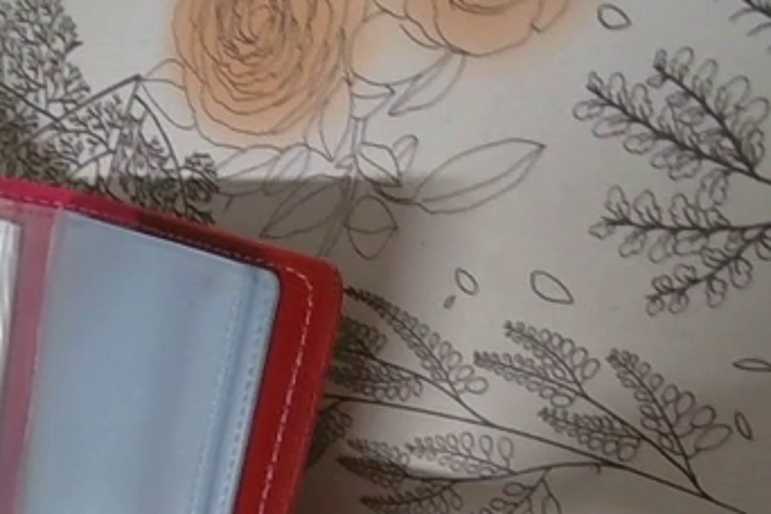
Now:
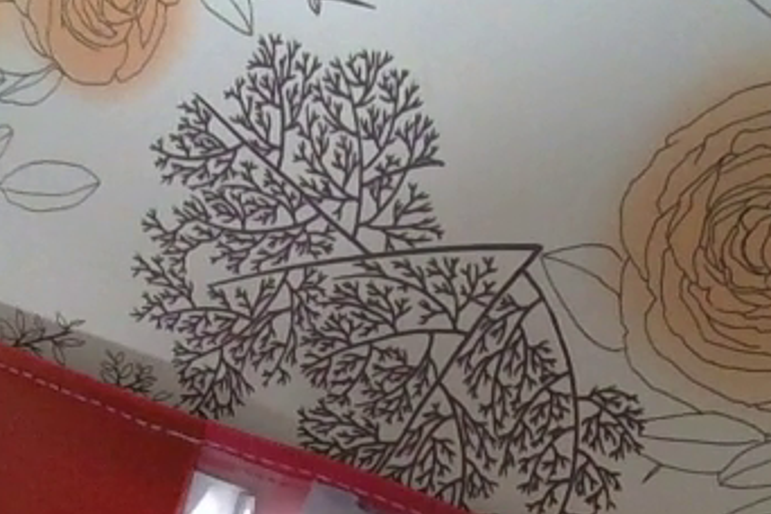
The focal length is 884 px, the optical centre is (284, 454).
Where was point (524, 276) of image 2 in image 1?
[135, 98]
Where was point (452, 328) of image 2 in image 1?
[106, 150]
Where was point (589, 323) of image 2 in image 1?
[174, 115]
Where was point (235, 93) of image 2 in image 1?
out of view
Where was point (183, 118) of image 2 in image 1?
out of view
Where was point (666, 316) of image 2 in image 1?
[212, 93]
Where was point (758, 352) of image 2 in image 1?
[263, 95]
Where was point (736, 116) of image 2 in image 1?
out of view
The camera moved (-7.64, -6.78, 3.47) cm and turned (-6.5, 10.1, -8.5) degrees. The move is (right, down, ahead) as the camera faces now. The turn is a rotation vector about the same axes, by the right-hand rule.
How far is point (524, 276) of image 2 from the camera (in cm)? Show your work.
In image 1: (135, 98)
Lens distortion: small
With the camera's turn undone = (135, 98) rotated by (6.5, -10.1, 8.5) degrees = (24, -76)
Disparity in x = 24 - 524 = -500 px
Pixels from centre = 24 - 284 = -260 px
Depth = (focal length * move right - pixels from centre * move ahead) / disparity = (884 * (-7.64) - (-260) * 3.47) / (-500) = (-6753.76 - (-902.2)) / (-500) = -5851.56 / (-500) = 11.7 cm
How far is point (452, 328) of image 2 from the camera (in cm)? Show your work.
In image 1: (106, 150)
Lens distortion: small
With the camera's turn undone = (106, 150) rotated by (6.5, -10.1, 8.5) degrees = (-16, -24)
Disparity in x = -16 - 452 = -468 px
Pixels from centre = -16 - 284 = -300 px
Depth = (focal length * move right - pixels from centre * move ahead) / disparity = (884 * (-7.64) - (-300) * 3.47) / (-468) = (-6753.76 - (-1041)) / (-468) = -5712.76 / (-468) = 12.2 cm
